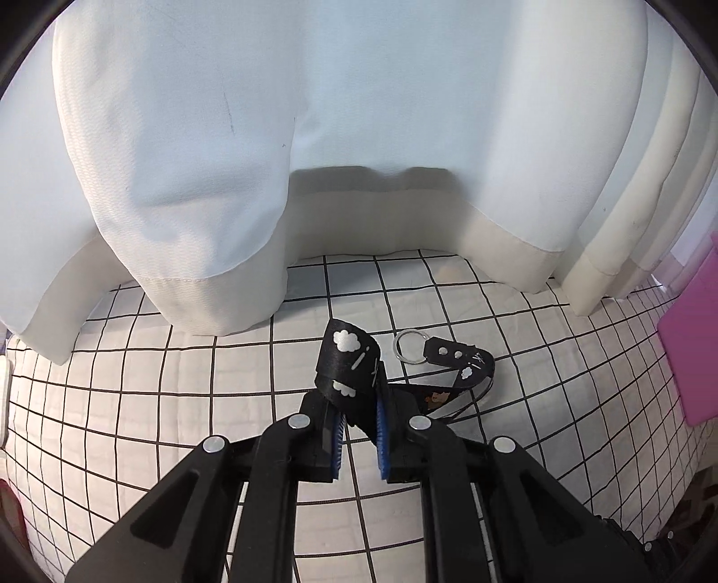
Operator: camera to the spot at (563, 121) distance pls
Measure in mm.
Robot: The depth is 113 millimetres.
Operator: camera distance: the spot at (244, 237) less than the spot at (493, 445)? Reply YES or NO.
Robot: NO
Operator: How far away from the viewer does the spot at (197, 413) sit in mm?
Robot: 178 millimetres or so.
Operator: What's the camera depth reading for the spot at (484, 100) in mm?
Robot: About 154 millimetres.
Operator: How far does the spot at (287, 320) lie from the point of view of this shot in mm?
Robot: Somewhere near 234 millimetres.
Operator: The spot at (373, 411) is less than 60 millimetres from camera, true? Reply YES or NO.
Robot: NO
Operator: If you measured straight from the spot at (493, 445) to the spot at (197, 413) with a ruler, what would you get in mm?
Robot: roughly 208 millimetres
